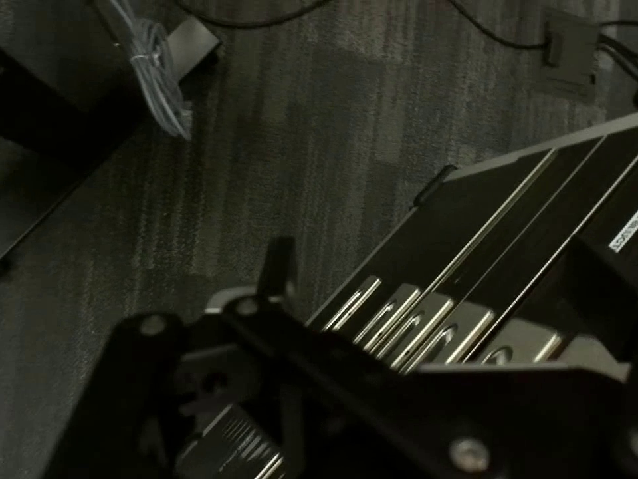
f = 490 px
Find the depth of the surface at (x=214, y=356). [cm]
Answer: About 10.0cm.
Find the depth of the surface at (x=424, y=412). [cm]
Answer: About 7.1cm.
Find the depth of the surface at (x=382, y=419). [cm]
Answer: About 7.0cm.
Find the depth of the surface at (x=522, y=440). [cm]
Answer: About 7.2cm.
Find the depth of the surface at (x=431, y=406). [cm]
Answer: About 7.2cm.
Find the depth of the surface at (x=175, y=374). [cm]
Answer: About 9.8cm.
